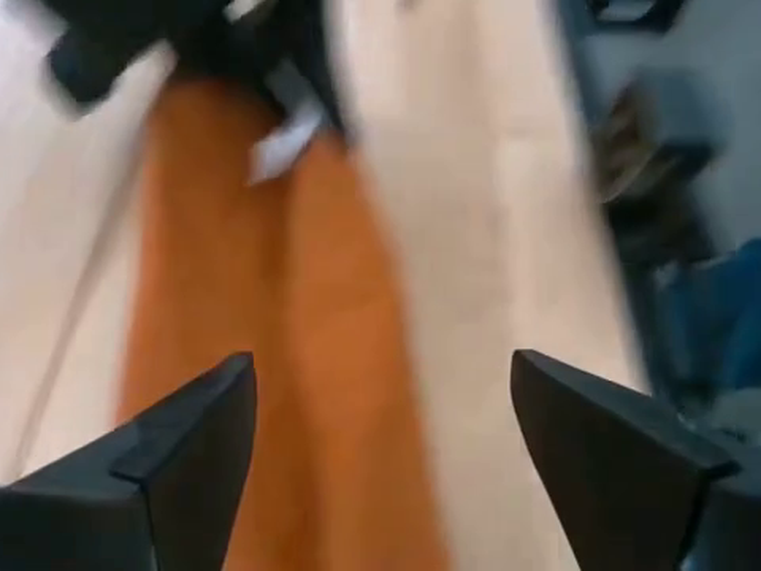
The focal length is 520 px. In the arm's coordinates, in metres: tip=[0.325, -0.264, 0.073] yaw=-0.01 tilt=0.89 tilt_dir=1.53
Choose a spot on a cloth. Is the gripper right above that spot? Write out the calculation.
Cloth: pixel (268, 283)
Spot straight below the gripper: (357, 465)
Gap right in the image ~ -0.036 m
Gap up in the image ~ 0.077 m
Image right, in the arm's axes = (cos(yaw), sin(yaw)) = (cos(-0.01), sin(-0.01)) = (1.000, -0.010)
Image up, in the arm's axes = (-sin(yaw), cos(yaw)) = (0.010, 1.000)
Move = gap right * image right + gap up * image up = -0.036 * (1.000, -0.010) + 0.077 * (0.010, 1.000) = (-0.035, 0.077) m
New position = tip + move = (0.325, -0.264) + (-0.035, 0.077) = (0.290, -0.187) m
Length of the move = sqrt((-0.035)**2 + 0.077**2) = 0.085 m
Lined up (within 0.02 m)? 0.085 >= 0.02, so no
